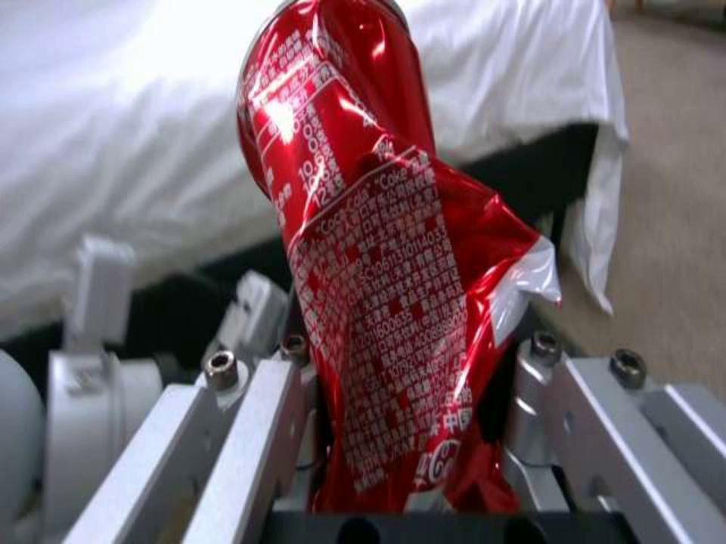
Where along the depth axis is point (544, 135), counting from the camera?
Approx. 686 millimeters.

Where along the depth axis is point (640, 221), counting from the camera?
Approx. 1006 millimeters.

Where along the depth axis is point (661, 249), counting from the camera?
Approx. 932 millimeters.

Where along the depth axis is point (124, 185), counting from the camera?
Approx. 520 millimeters.

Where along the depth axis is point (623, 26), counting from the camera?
Approx. 1836 millimeters.

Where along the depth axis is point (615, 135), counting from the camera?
Approx. 693 millimeters.

